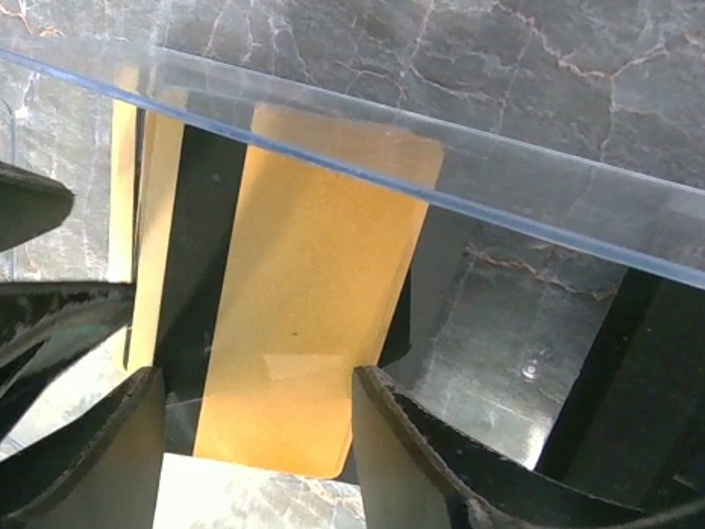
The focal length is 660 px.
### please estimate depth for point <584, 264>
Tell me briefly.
Point <584, 264> is at a depth of 144 millimetres.

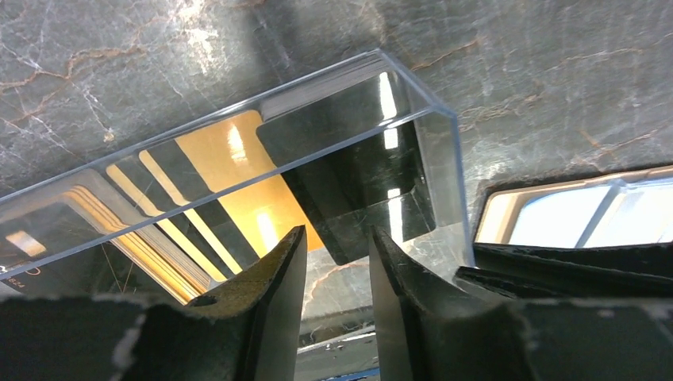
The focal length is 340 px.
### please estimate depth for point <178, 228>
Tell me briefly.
Point <178, 228> is at a depth of 167 millimetres.

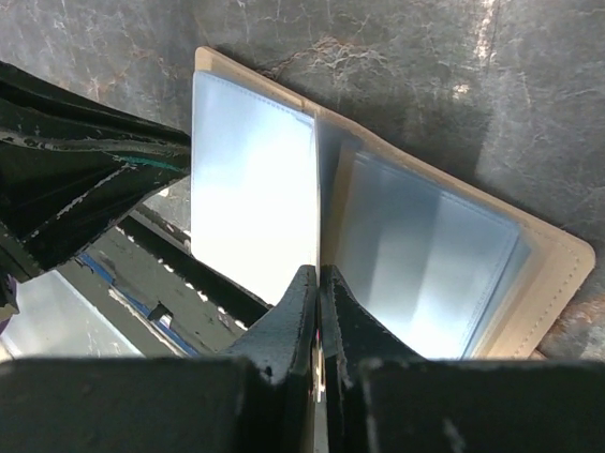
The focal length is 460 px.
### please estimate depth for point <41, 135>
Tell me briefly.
Point <41, 135> is at a depth of 152 millimetres.

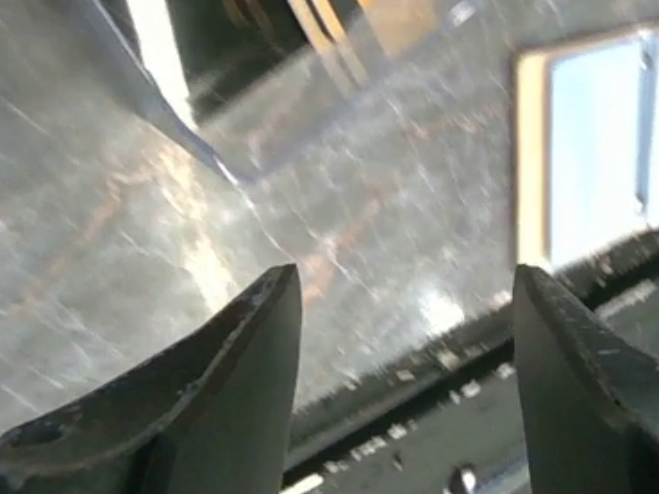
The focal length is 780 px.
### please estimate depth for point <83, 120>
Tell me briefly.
Point <83, 120> is at a depth of 233 millimetres.

